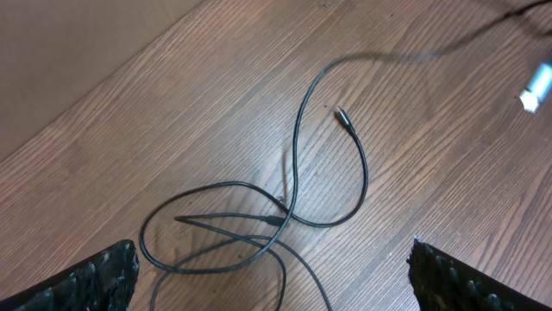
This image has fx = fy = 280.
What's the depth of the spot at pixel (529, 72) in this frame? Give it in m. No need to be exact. Looks like 0.42m.
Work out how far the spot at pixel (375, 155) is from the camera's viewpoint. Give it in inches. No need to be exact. The depth is 16in.
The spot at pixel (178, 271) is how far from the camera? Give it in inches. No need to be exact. It's roughly 14in from the lens.
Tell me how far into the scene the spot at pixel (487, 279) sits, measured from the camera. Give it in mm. Its depth is about 68mm.
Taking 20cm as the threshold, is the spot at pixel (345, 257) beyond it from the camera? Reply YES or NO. YES.
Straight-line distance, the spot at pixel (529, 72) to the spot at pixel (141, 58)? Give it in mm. approx 589mm
